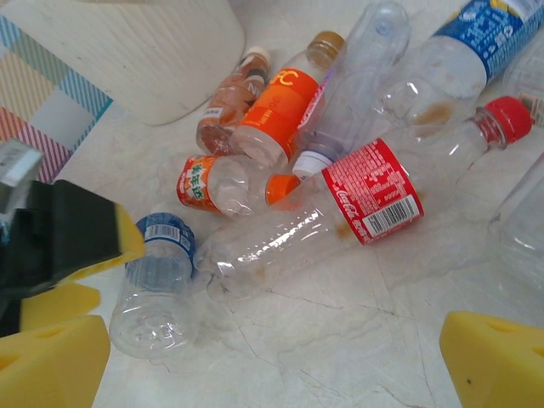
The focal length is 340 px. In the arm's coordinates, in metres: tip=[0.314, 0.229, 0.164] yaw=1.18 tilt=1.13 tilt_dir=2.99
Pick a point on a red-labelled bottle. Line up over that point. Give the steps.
Red-labelled bottle: at (371, 192)
Spot straight below the gripper: (385, 388)
Offset right in the picture ~ 0.023 m, ignoring height (the point only appears left of the landing spot because of the viewpoint)
Offset up in the picture ~ 0.101 m
Picture right, in the arm's axes = (cos(yaw), sin(yaw)) = (cos(1.18), sin(1.18)) = (0.381, 0.925)
Picture up, in the arm's axes = (-sin(yaw), cos(yaw)) = (-0.925, 0.381)
Move = offset right * picture right + offset up * picture up = 0.023 * (0.381, 0.925) + 0.101 * (-0.925, 0.381) = (-0.085, 0.060) m
New position = tip + move = (0.314, 0.229) + (-0.085, 0.060) = (0.229, 0.289) m
Distance to move = sqrt((-0.085)**2 + 0.060**2) = 0.104 m
Lined up before the move (within 0.02 m)? 0.104 >= 0.02, so no
